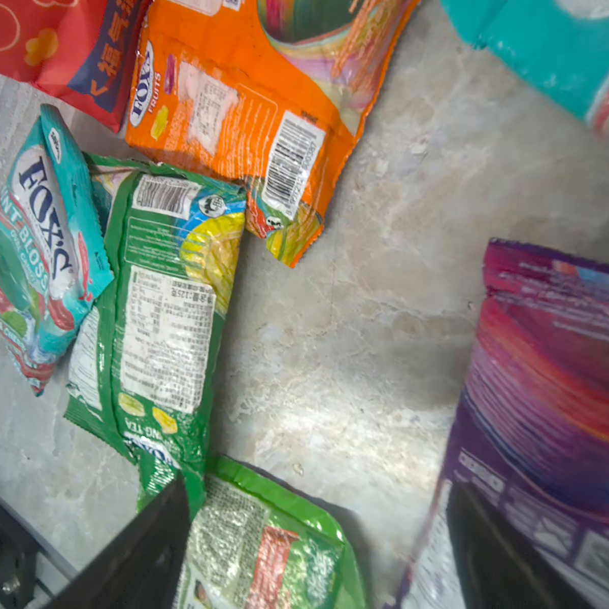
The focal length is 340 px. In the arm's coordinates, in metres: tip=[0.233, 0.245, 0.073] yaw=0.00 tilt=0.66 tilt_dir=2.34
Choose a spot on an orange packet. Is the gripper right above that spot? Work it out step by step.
Orange packet: pixel (259, 81)
Where the gripper would land: (384, 425)
Error right in the image ≈ -0.040 m
Error up in the image ≈ 0.133 m
Image right, in the arm's axes = (cos(yaw), sin(yaw)) = (cos(0.00), sin(0.00)) = (1.000, 0.000)
Image up, in the arm's axes = (-sin(yaw), cos(yaw)) = (0.000, 1.000)
Move = error right × image right + error up × image up = -0.040 × (1.000, 0.000) + 0.133 × (0.000, 1.000) = (-0.040, 0.133) m
Goal = tip + move = (0.233, 0.245) + (-0.040, 0.133) = (0.193, 0.378) m
Length of the move = √((-0.040)² + 0.133²) = 0.139 m
Lined up (within 0.02 m)? 0.139 ≥ 0.02, so no
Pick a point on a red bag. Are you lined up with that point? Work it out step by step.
Red bag: pixel (63, 45)
Where the gripper would land: (384, 425)
Error right in the image ≈ -0.145 m
Error up in the image ≈ 0.169 m
Image right, in the arm's axes = (cos(yaw), sin(yaw)) = (cos(0.00), sin(0.00)) = (1.000, 0.000)
Image up, in the arm's axes = (-sin(yaw), cos(yaw)) = (0.000, 1.000)
Move = error right × image right + error up × image up = -0.145 × (1.000, 0.000) + 0.169 × (0.000, 1.000) = (-0.145, 0.169) m
Goal = tip + move = (0.233, 0.245) + (-0.145, 0.169) = (0.088, 0.414) m
Length of the move = √((-0.145)² + 0.169²) = 0.223 m
Lined up (within 0.02 m)? 0.223 ≥ 0.02, so no
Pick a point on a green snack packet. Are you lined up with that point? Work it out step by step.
Green snack packet: pixel (144, 356)
Where the gripper would land: (384, 425)
Error right in the image ≈ -0.107 m
Error up in the image ≈ 0.027 m
Image right, in the arm's axes = (cos(yaw), sin(yaw)) = (cos(0.00), sin(0.00)) = (1.000, 0.000)
Image up, in the arm's axes = (-sin(yaw), cos(yaw)) = (0.000, 1.000)
Move = error right × image right + error up × image up = -0.107 × (1.000, 0.000) + 0.027 × (0.000, 1.000) = (-0.107, 0.027) m
Goal = tip + move = (0.233, 0.245) + (-0.107, 0.027) = (0.126, 0.272) m
Length of the move = √((-0.107)² + 0.027²) = 0.110 m
Lined up (within 0.02 m)? 0.110 ≥ 0.02, so no
